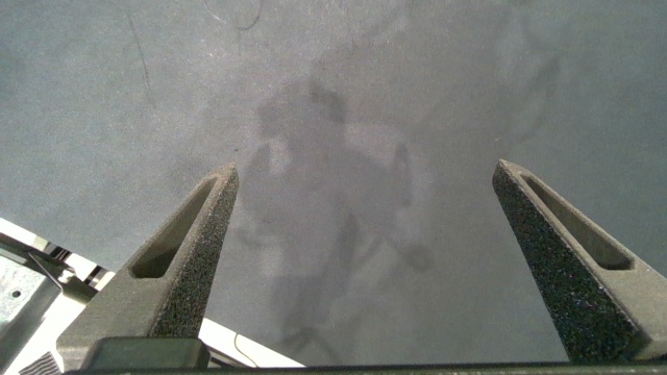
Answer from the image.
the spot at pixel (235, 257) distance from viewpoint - 274 mm
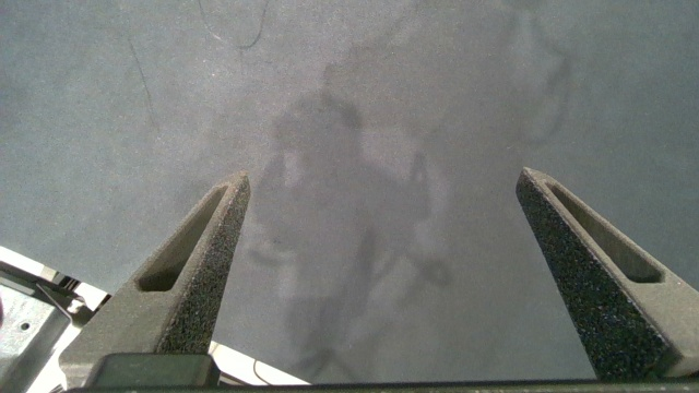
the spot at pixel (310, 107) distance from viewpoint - 249 mm
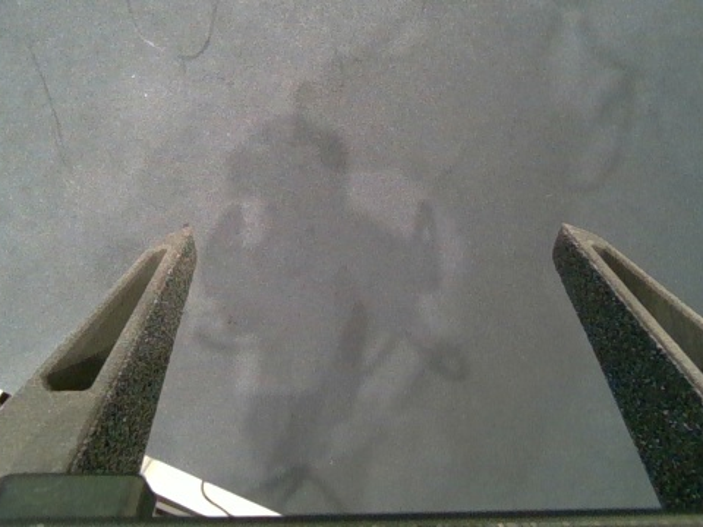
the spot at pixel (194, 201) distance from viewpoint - 247 mm
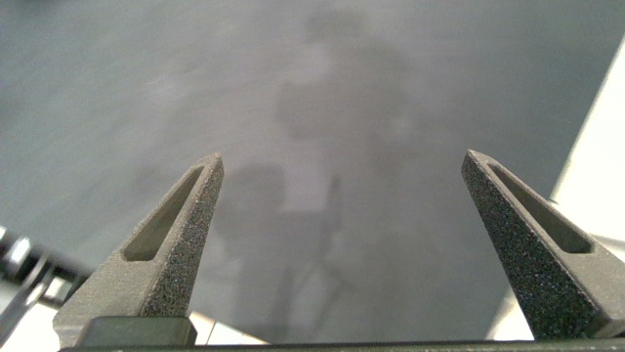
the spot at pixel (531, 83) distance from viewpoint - 377 mm
